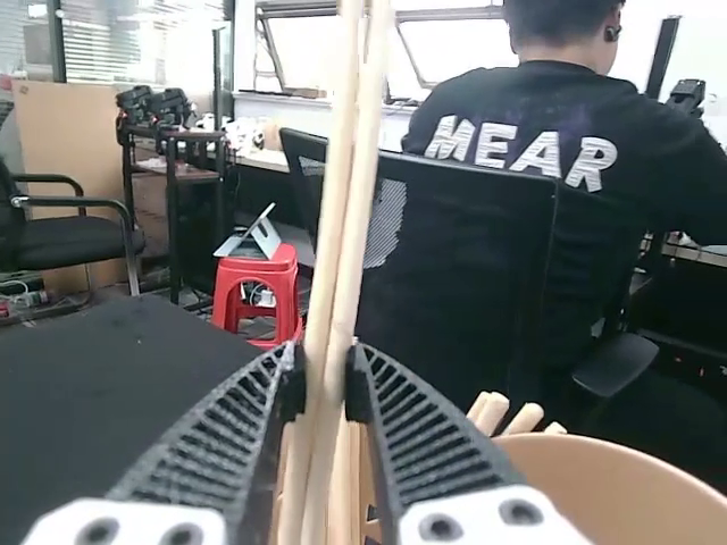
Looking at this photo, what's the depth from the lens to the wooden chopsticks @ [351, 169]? Approximately 13.4 centimeters.
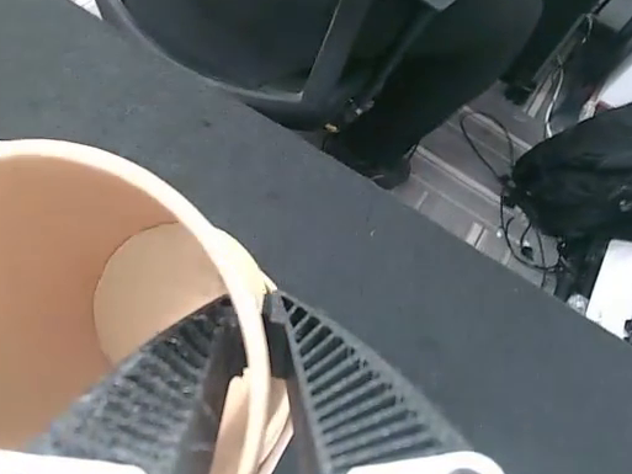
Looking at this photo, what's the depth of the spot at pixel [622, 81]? Approximately 90.8 centimeters.
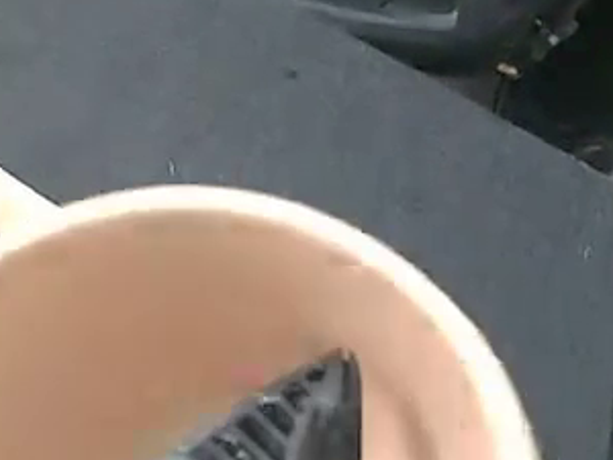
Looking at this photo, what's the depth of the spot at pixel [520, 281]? Approximately 35.7 centimeters.
